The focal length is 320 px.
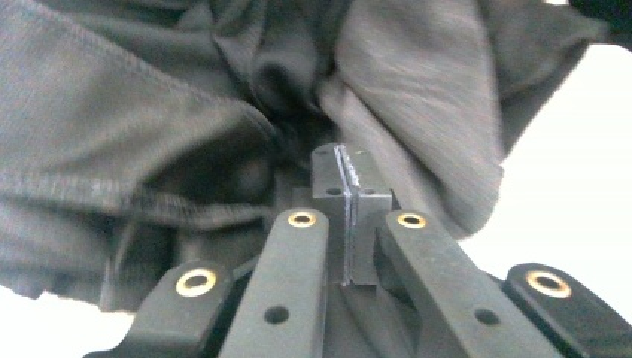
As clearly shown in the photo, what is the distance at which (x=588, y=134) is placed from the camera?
276mm

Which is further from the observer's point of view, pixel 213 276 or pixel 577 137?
pixel 577 137

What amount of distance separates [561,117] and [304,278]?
0.324 metres

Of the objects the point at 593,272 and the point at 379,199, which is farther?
the point at 593,272

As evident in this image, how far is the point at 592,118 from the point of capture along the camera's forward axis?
0.950 feet

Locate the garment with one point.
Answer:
(185, 134)

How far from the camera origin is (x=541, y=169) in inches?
9.73

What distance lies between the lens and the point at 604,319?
5.2 cm

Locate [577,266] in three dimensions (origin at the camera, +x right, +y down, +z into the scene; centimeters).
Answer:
(16.4, 5.5, 20.1)

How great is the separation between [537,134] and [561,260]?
11.5 cm

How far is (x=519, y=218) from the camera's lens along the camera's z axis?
21.9 cm

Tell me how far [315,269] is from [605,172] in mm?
297

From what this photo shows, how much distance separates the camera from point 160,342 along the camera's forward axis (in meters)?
0.047

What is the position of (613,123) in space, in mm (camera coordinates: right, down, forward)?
(266, -50, 288)

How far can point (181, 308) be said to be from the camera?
0.174 ft

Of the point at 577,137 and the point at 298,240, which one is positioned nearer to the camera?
the point at 298,240

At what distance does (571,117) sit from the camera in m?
0.288

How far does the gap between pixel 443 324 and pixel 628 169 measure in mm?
309
